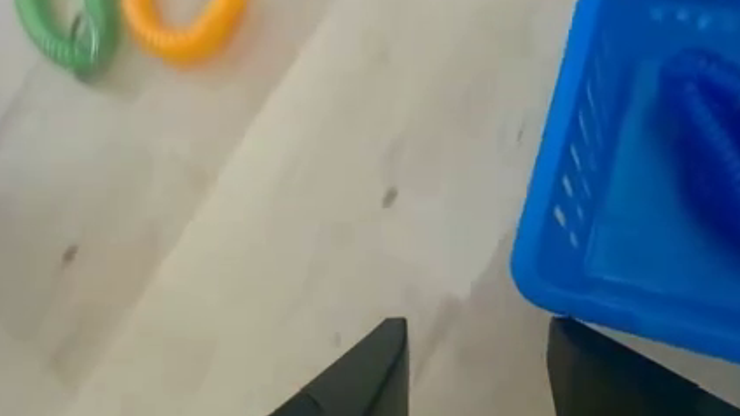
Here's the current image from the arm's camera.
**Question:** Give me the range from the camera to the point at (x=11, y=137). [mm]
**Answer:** Somewhere near 258mm.

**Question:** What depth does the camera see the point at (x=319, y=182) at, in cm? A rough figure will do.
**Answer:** It's 21cm away.

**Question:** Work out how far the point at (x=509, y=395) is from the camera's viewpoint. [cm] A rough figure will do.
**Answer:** Its depth is about 18cm.

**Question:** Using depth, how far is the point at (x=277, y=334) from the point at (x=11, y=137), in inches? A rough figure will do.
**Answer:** It's about 6in.

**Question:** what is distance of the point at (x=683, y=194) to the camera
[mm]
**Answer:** Estimated at 161mm.

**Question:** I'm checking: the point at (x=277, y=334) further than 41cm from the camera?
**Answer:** No

